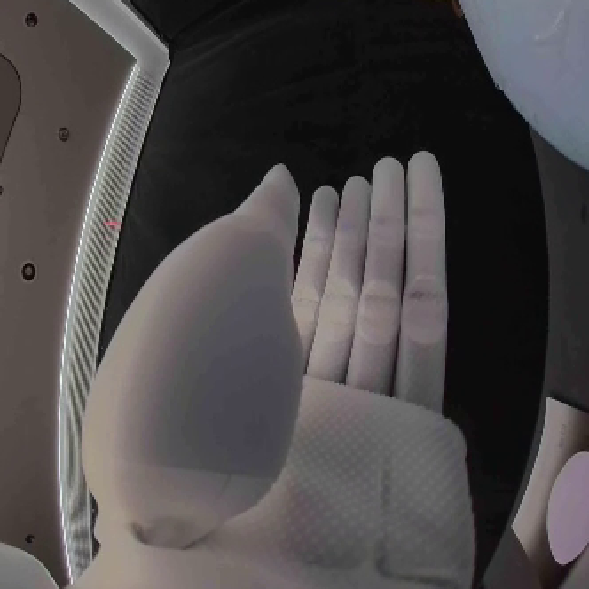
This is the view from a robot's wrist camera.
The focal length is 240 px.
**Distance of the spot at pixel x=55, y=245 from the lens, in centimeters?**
77.7 centimeters

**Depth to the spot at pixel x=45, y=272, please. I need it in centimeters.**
74.9 centimeters

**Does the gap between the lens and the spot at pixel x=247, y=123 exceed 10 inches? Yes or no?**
yes

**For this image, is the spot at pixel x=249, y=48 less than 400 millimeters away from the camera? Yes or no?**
no

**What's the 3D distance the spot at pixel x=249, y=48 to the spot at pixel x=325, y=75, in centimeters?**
44.7 centimeters

